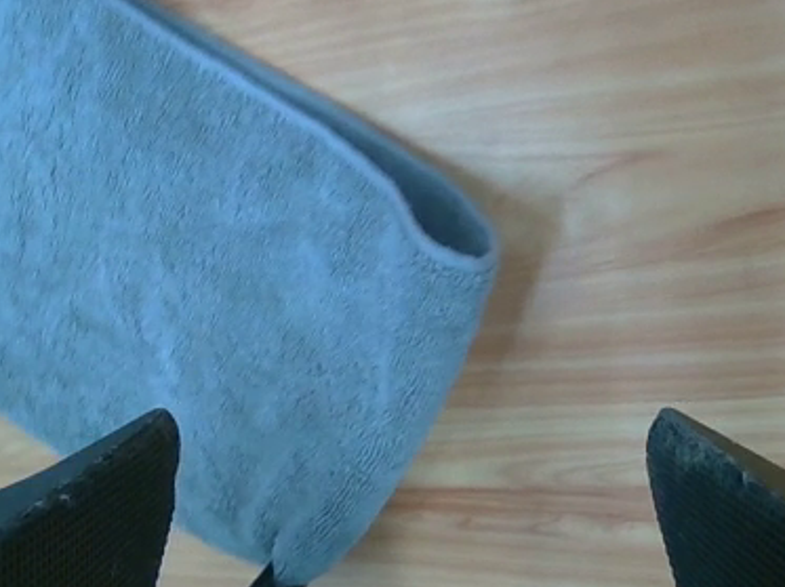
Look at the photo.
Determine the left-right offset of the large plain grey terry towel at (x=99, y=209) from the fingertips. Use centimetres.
left by 12.3 centimetres
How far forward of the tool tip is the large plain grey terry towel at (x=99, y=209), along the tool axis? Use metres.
about 0.155 metres
